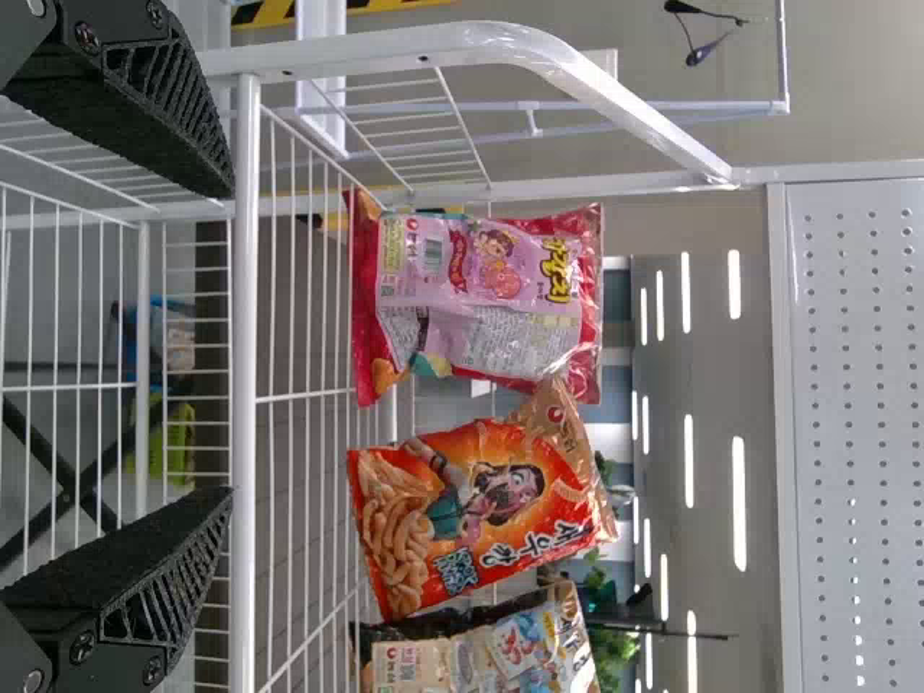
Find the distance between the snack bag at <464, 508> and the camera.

That's 44.2 centimeters.

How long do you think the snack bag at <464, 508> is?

I'd put the snack bag at <464, 508> at 20.2 centimeters.

